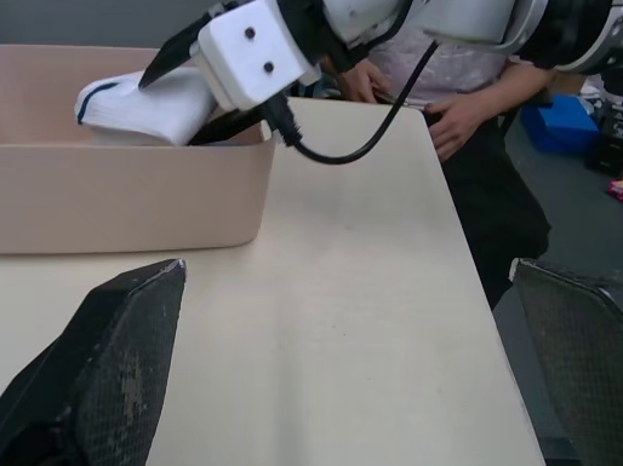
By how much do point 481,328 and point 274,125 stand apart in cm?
20.7

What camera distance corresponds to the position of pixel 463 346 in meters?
0.328

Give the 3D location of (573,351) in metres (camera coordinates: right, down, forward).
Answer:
(0.043, 0.019, 0.078)

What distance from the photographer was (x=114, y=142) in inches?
12.55

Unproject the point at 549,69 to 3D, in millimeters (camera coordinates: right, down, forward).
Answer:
(149, -102, 295)

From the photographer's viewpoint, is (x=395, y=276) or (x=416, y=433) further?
(x=395, y=276)

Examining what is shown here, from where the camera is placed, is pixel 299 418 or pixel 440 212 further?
pixel 440 212

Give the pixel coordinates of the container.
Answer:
(99,193)

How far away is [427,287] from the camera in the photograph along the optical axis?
0.371 meters

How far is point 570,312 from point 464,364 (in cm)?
25.5

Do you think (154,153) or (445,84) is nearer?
(154,153)

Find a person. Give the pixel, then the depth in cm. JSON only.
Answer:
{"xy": [453, 95], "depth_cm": 89.5}

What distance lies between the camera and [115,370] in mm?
64

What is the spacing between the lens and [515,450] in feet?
0.891

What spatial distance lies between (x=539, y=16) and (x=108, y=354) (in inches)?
11.25

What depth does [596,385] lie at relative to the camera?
0.237ft

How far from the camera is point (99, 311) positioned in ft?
0.226

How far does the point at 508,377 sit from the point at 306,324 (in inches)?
5.42

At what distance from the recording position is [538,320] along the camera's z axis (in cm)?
9.0
